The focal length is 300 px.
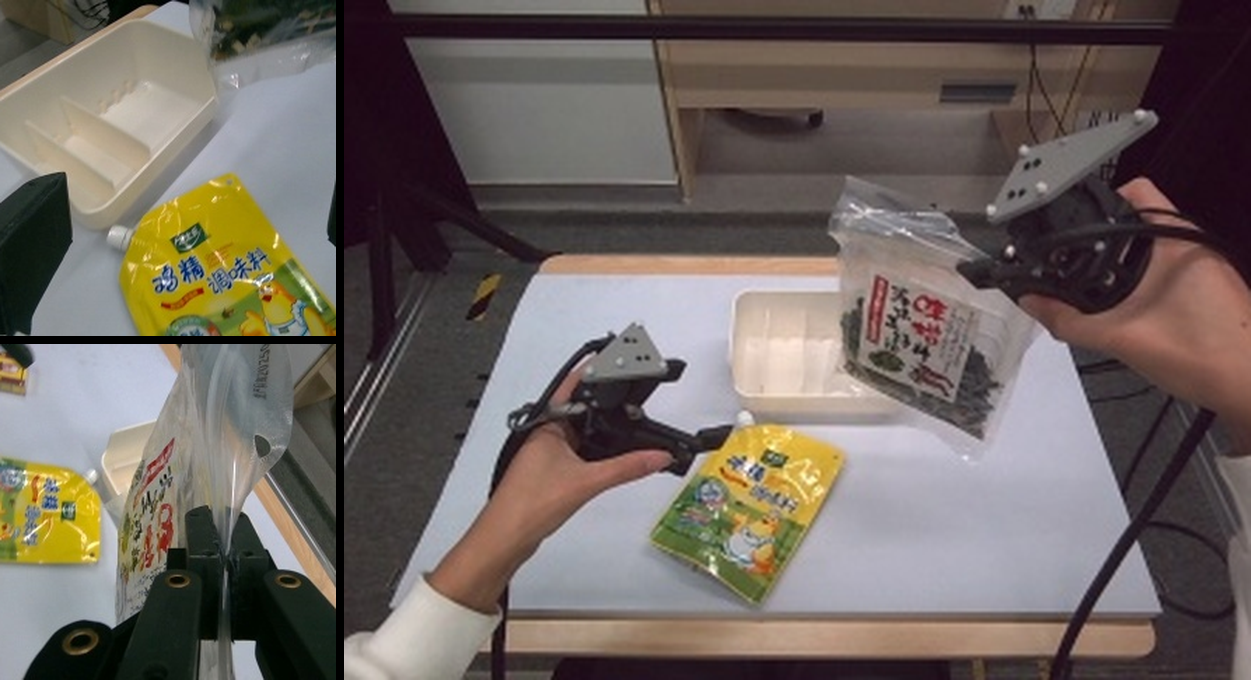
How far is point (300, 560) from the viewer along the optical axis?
563 mm

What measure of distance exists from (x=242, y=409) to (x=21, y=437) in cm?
45.7

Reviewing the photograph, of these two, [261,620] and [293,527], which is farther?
[293,527]

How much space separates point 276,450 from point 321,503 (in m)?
1.560

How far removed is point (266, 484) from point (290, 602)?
58.4cm

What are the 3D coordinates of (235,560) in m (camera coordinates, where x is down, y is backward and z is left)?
(0.013, -0.080, -0.018)

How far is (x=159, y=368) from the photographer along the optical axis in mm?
624

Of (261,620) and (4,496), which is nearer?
(261,620)

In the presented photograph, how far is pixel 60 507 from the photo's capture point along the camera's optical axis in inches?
17.30

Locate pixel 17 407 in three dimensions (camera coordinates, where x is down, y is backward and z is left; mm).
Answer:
(-165, -492, 237)

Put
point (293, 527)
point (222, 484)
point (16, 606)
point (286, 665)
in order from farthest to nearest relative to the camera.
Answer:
1. point (293, 527)
2. point (16, 606)
3. point (222, 484)
4. point (286, 665)

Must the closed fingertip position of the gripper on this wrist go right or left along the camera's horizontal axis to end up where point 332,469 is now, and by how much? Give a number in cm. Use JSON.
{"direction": "right", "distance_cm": 87.9}

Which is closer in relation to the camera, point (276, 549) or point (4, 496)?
point (4, 496)

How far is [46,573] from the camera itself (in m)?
0.410

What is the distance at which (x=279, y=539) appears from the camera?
21.52 inches

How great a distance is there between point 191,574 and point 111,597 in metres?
0.371

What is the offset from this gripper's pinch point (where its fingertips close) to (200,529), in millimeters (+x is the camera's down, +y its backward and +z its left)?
(-3, 17, 5)

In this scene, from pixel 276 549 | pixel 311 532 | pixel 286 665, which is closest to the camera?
pixel 286 665

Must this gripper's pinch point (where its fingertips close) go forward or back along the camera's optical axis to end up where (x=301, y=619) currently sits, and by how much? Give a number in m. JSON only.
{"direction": "back", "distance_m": 0.055}

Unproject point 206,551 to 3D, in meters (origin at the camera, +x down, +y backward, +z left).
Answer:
(0.011, -0.083, -0.011)

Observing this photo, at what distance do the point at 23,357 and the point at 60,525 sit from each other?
211 millimetres

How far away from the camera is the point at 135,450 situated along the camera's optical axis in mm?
488

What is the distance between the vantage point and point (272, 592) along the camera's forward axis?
0.216 feet

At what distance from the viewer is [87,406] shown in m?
0.535

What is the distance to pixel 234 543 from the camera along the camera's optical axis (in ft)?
0.282

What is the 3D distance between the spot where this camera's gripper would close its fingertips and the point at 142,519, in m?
0.080
